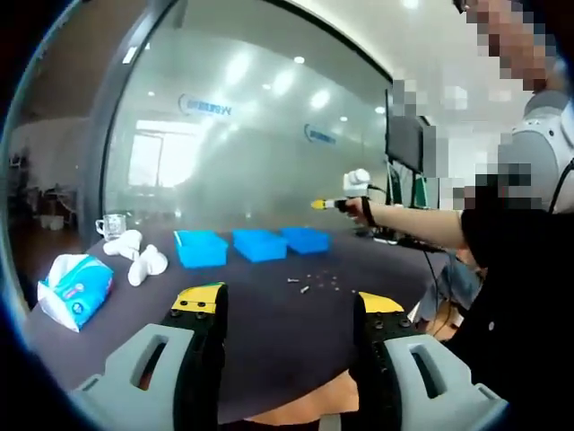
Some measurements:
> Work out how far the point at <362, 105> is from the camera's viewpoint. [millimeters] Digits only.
1218
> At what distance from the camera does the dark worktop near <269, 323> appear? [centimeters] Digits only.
23.9
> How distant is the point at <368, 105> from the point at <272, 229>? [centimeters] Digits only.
120.3
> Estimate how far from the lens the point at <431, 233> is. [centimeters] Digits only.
35.8
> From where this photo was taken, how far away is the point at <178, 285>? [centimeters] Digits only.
29.3
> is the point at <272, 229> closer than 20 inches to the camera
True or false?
False
